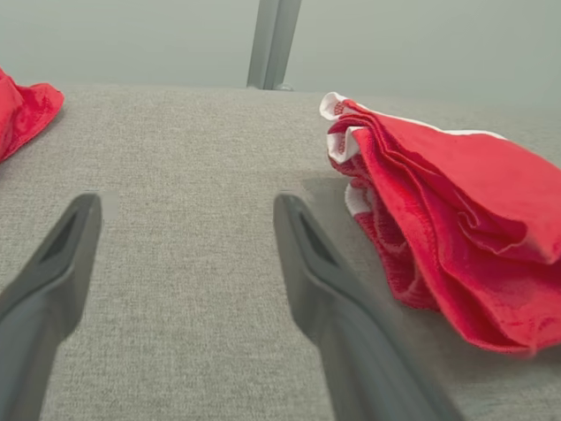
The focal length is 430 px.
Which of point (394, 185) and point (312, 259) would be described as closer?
point (312, 259)

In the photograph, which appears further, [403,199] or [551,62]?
[551,62]

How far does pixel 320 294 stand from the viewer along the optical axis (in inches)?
3.24

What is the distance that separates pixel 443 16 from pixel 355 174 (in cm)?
65.4

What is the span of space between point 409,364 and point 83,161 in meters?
0.26

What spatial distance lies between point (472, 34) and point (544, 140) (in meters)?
0.45

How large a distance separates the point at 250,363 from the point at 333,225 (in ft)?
0.36

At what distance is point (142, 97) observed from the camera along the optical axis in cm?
38.5

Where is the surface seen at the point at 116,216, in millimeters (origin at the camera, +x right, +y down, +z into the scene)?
(-96, 4, 243)

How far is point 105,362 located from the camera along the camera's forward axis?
17.9cm

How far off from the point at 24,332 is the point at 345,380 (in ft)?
0.17

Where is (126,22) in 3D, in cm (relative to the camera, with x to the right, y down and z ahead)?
(-24.1, -30.5, 64.4)

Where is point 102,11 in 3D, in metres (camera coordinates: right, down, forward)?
(-0.274, -0.317, 0.623)

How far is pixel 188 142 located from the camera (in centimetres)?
32.2

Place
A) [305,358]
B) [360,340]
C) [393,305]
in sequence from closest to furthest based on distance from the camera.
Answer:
[360,340], [305,358], [393,305]

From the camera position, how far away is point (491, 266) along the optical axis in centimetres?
21.3

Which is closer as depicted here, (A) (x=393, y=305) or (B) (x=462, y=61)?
(A) (x=393, y=305)

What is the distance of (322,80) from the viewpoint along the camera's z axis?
0.81 metres

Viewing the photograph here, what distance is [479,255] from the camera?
0.697 feet

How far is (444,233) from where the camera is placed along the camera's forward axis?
0.694 ft

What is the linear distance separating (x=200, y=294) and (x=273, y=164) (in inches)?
5.27

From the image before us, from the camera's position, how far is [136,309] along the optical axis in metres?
0.20

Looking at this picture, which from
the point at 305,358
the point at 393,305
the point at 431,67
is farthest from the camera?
the point at 431,67
